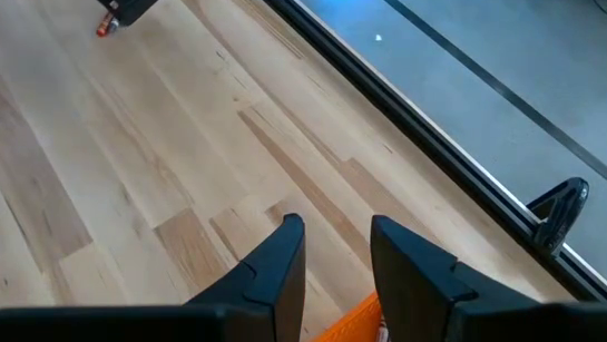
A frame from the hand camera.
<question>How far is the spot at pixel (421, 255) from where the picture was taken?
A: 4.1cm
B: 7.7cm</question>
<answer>B: 7.7cm</answer>
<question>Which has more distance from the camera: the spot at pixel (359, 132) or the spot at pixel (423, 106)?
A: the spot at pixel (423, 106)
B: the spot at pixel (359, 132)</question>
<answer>A: the spot at pixel (423, 106)</answer>
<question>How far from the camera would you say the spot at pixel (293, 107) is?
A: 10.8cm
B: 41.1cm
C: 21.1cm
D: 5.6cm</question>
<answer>B: 41.1cm</answer>
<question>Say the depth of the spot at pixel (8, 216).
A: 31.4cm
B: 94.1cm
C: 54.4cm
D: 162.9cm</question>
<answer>A: 31.4cm</answer>
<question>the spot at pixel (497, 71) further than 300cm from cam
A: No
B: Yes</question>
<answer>A: No</answer>
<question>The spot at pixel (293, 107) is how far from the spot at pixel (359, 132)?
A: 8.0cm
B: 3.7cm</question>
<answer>A: 8.0cm</answer>
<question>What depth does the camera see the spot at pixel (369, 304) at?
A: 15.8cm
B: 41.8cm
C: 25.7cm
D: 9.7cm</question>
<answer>C: 25.7cm</answer>
